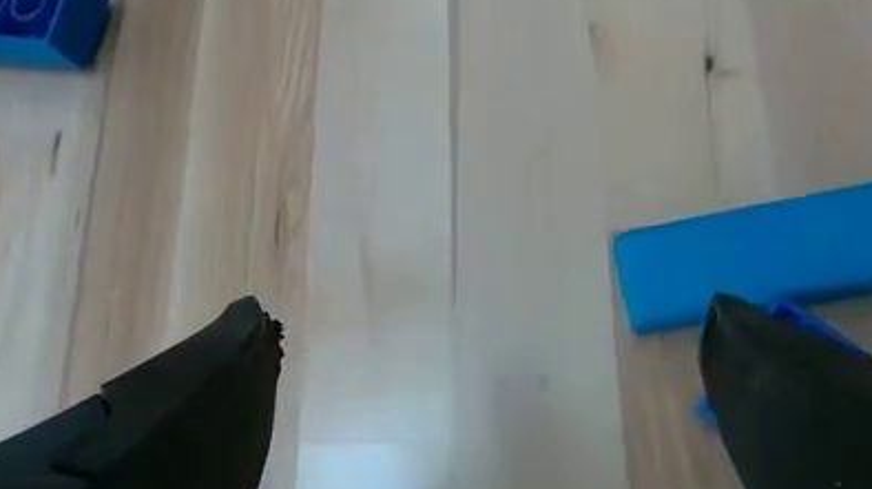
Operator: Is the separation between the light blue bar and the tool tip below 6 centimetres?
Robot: nope
